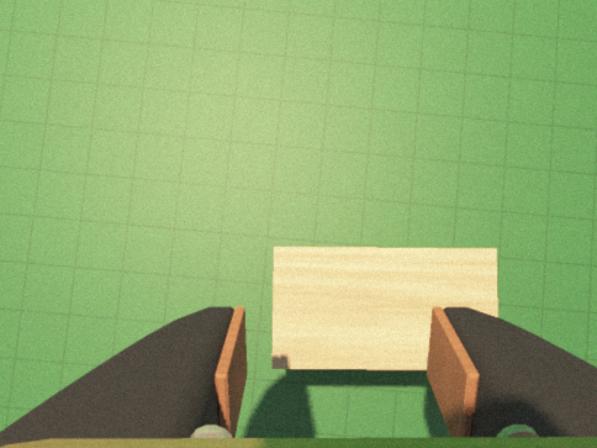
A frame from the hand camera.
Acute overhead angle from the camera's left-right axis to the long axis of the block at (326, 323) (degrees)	1
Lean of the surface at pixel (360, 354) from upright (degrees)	90
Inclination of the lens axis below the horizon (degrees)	84
